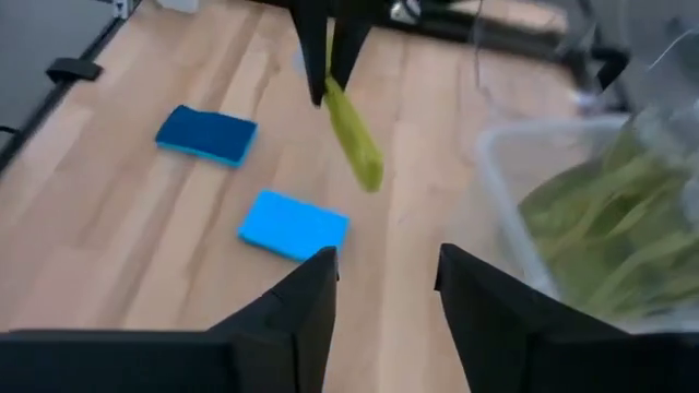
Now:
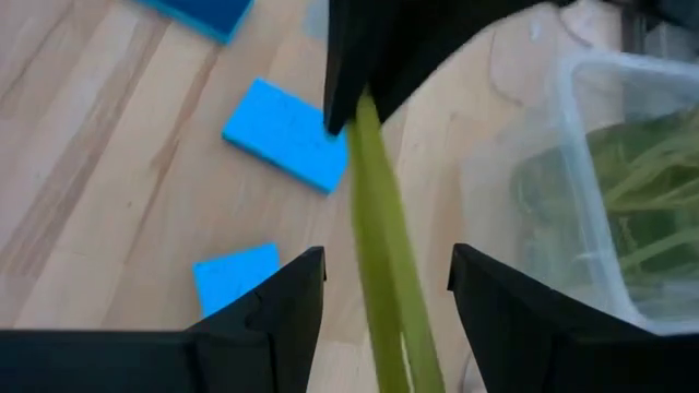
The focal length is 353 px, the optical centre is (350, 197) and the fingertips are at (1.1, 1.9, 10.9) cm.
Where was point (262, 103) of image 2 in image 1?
[269, 207]
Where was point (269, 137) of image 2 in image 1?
[276, 232]
